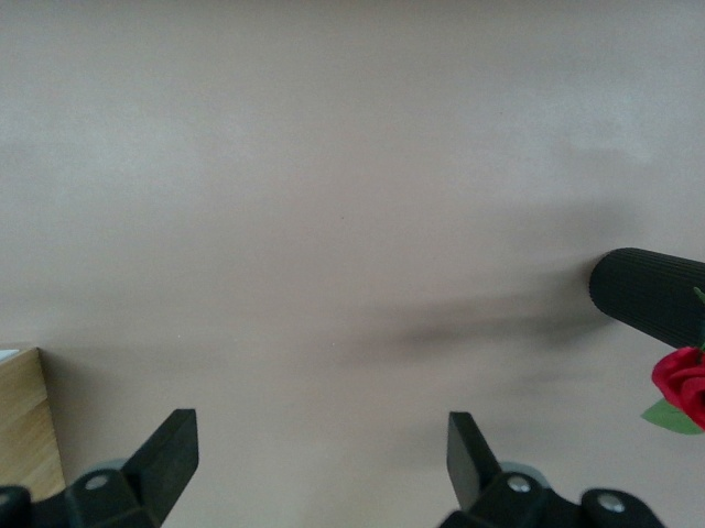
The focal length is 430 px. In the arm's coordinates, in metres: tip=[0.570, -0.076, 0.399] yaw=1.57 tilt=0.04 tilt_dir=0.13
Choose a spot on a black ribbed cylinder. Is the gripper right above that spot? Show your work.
Black ribbed cylinder: at (651, 298)
Spot straight below the gripper: (342, 265)
Gap right in the picture ≈ 0.329 m
Gap up in the picture ≈ -0.024 m
Picture right, in the arm's axes = (cos(yaw), sin(yaw)) = (cos(1.57), sin(1.57)) = (0.001, 1.000)
Picture up, in the arm's axes = (-sin(yaw), cos(yaw)) = (-1.000, 0.001)
Move = gap right × picture right + gap up × picture up = 0.329 × (0.001, 1.000) + (-0.024) × (-1.000, 0.001) = (0.024, 0.329) m
Goal = tip + move = (0.570, -0.076) + (0.024, 0.329) = (0.594, 0.253) m
Distance to move = √(0.024² + 0.329²) = 0.330 m
Lined up (within 0.02 m)? 0.330 ≥ 0.02, so no
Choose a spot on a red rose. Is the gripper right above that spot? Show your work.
Red rose: at (683, 380)
Spot straight below the gripper: (342, 265)
Gap right in the picture ≈ 0.214 m
Gap up in the picture ≈ -0.028 m
Picture right, in the arm's axes = (cos(yaw), sin(yaw)) = (cos(1.57), sin(1.57)) = (0.001, 1.000)
Picture up, in the arm's axes = (-sin(yaw), cos(yaw)) = (-1.000, 0.001)
Move = gap right × picture right + gap up × picture up = 0.214 × (0.001, 1.000) + (-0.028) × (-1.000, 0.001) = (0.028, 0.214) m
Goal = tip + move = (0.570, -0.076) + (0.028, 0.214) = (0.598, 0.138) m
Distance to move = √(0.028² + 0.214²) = 0.216 m
Lined up (within 0.02 m)? 0.216 ≥ 0.02, so no
